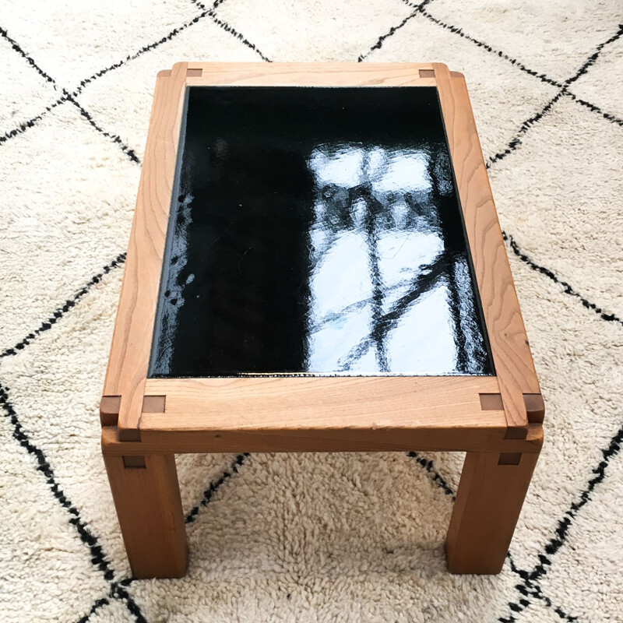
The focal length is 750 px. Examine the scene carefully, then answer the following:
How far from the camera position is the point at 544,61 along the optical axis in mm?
1893

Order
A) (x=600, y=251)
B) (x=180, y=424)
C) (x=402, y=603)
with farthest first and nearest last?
(x=600, y=251) > (x=402, y=603) > (x=180, y=424)

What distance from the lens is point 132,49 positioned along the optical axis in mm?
1903

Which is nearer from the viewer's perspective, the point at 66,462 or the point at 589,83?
the point at 66,462

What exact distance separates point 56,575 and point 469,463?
0.59 metres

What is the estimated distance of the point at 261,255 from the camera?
1009mm

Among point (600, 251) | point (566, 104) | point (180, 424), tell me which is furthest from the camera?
point (566, 104)

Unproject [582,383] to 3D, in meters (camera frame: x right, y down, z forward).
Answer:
(0.46, 0.12, 1.28)

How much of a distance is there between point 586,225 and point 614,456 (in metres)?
0.54

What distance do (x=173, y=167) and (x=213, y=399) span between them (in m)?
0.41

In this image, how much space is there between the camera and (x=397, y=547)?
1.08 meters

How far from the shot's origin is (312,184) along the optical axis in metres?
1.11

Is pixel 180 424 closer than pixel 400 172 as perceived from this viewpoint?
Yes

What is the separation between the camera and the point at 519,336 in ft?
3.01

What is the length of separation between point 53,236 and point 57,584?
708 millimetres

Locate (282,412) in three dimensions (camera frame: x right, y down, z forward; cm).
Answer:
(-3, 11, 85)

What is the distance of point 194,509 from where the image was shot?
112 cm

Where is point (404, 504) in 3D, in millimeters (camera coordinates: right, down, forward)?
(140, 291, 1131)

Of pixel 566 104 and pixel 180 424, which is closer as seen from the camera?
pixel 180 424

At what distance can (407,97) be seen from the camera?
1241 millimetres

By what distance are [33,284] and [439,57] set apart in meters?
1.15

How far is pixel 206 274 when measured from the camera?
3.22 feet

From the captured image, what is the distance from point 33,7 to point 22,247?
0.91 m
